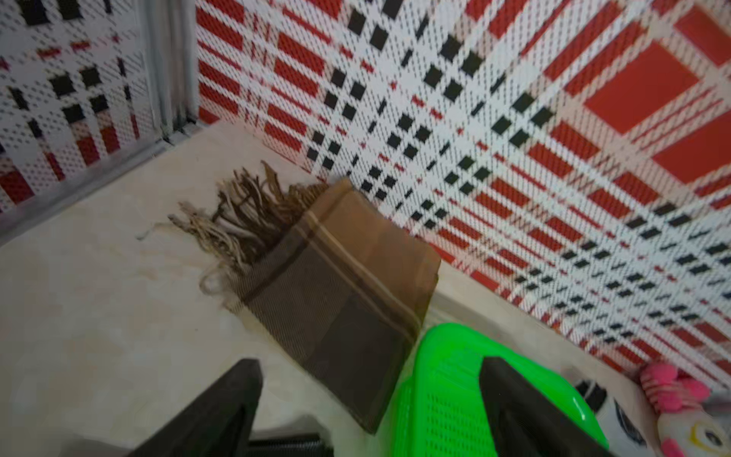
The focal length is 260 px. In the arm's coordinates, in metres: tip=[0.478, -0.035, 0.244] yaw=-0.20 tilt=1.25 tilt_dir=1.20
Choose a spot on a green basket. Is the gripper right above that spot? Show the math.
Green basket: pixel (440, 419)
Going straight down, the gripper lands at: (261, 435)
Error right in the image ≈ 0.214 m
Error up in the image ≈ 0.021 m
Image right, in the arm's axes = (cos(yaw), sin(yaw)) = (cos(-0.20), sin(-0.20)) = (0.980, -0.199)
Image up, in the arm's axes = (-sin(yaw), cos(yaw)) = (0.199, 0.980)
Move = error right × image right + error up × image up = 0.214 × (0.980, -0.199) + 0.021 × (0.199, 0.980) = (0.214, -0.022) m
Target = tip + move = (0.478, -0.035) + (0.214, -0.022) = (0.692, -0.057) m
Length of the move = √(0.214² + (-0.022)²) = 0.215 m
Lined up (within 0.02 m)? 0.215 ≥ 0.02, so no
